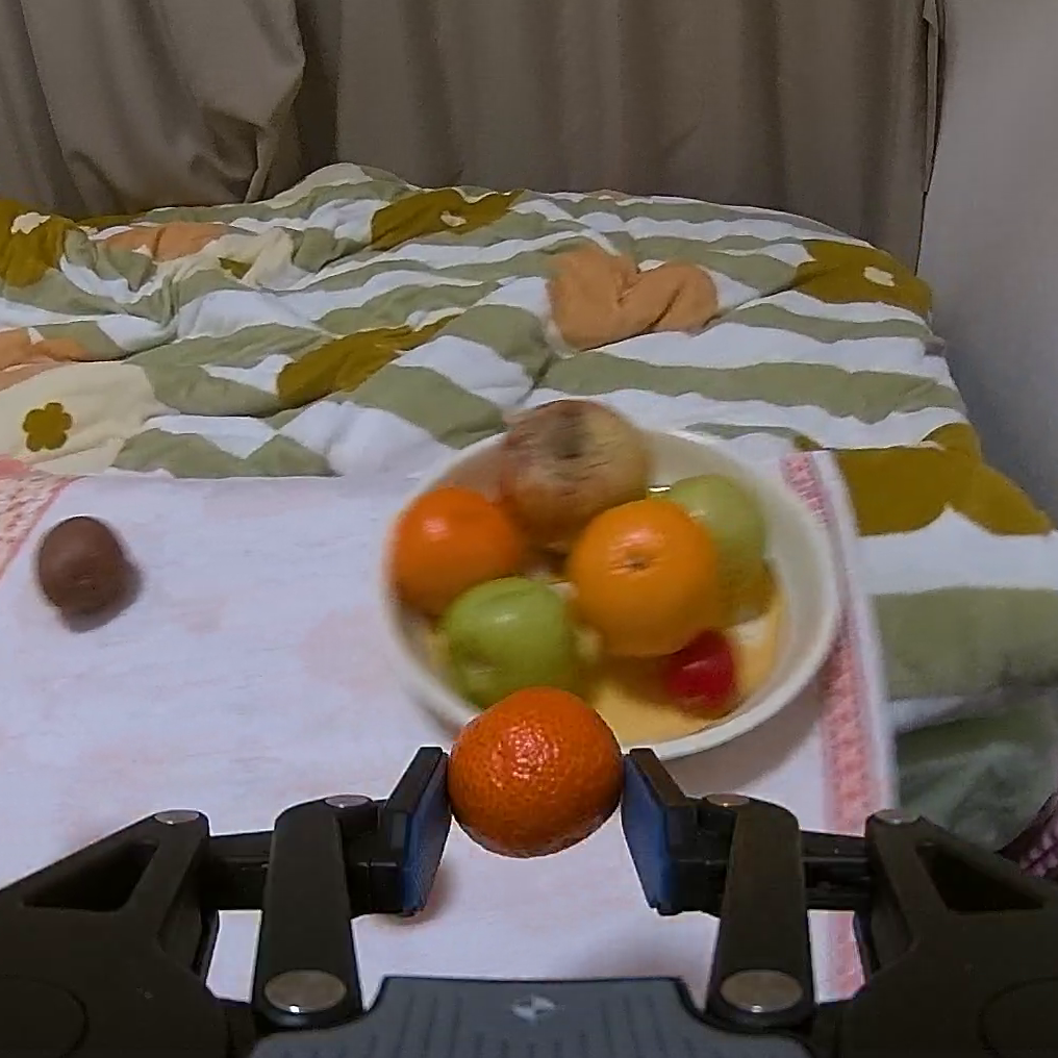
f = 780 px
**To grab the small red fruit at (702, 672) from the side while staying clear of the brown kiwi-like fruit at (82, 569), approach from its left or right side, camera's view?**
right

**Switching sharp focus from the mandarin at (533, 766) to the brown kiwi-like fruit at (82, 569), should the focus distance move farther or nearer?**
farther

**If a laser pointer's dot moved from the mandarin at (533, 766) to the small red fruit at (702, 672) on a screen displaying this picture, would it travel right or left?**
right

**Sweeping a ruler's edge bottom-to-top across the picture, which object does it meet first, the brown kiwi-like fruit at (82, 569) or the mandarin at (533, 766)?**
the mandarin

